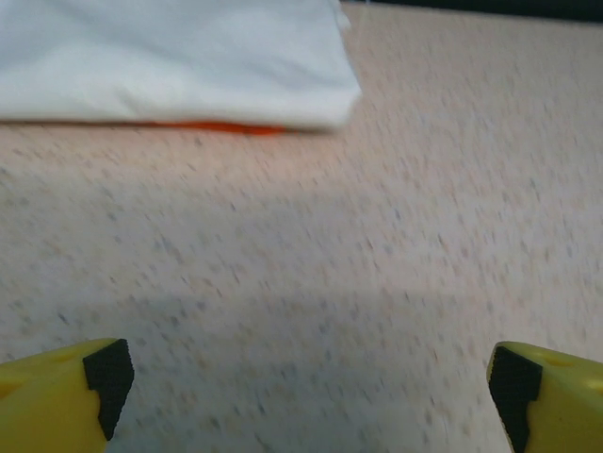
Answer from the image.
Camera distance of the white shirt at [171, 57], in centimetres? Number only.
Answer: 20.1
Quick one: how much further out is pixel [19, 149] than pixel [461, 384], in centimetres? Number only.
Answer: 6.0
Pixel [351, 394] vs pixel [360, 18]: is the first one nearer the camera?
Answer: yes
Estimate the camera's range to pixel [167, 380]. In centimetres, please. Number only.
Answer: 13.7
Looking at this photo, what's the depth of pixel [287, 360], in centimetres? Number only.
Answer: 14.6
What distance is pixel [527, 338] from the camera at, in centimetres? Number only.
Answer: 16.1
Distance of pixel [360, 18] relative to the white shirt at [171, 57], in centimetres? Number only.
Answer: 24.0
